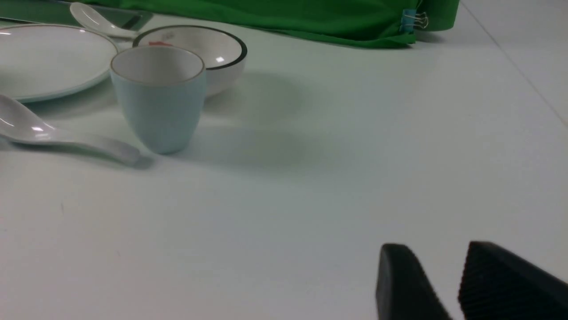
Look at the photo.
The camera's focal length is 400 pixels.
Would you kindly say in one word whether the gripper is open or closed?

Open

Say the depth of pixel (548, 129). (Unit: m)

0.480

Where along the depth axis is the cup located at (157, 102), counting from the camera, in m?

0.307

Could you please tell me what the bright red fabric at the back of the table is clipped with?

The fabric is green, held by a binder clip.

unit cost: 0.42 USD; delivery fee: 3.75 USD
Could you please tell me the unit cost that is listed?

The unit cost is 0.42 USD.

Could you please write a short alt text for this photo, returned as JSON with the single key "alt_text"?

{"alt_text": "Pale tableware and spoons on a white table, with green fabric behind and dark gripper tips at the bottom right."}

